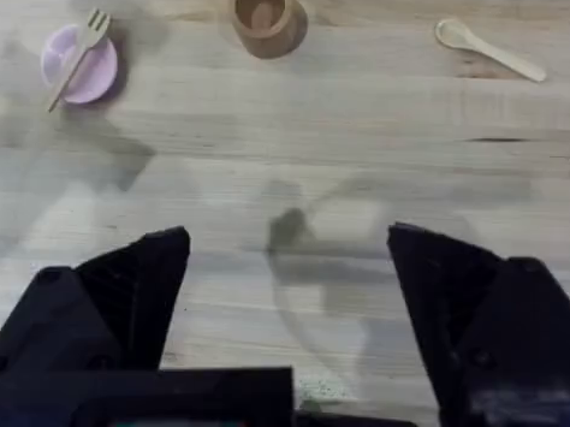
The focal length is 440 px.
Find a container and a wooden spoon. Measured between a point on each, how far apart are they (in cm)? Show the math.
Container: at (265, 21), depth ≈ 41.0 cm
Wooden spoon: at (490, 51), depth ≈ 41.3 cm
Offset across the image ≈ 21.3 cm
Depth offset = 41.3 - 41.0 = 0.3 cm
Distance = sqrt(offset across the image^2 + depth offset^2) = sqrt(21.3^2 + 0.3^2) = 21.3 cm
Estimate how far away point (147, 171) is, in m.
0.444
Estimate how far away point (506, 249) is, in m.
0.420
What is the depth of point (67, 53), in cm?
44.4
